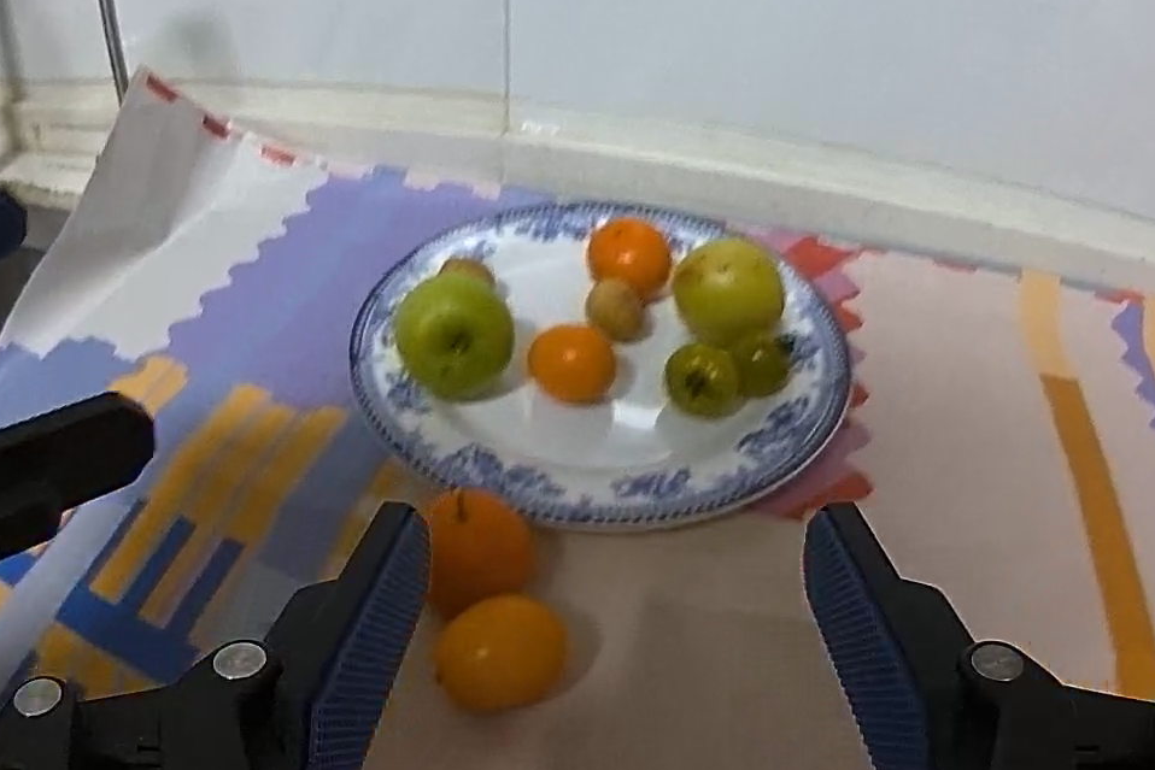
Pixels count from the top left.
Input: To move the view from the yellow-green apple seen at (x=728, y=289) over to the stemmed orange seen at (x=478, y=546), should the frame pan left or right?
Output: left
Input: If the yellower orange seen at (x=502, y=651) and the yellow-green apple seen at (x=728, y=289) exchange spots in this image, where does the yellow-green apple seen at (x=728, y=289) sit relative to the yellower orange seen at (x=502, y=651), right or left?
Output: left
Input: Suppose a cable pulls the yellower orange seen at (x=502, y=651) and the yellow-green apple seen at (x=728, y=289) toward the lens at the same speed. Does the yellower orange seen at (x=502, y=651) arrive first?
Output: yes
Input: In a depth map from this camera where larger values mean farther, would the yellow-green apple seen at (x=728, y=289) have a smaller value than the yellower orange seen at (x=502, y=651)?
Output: no
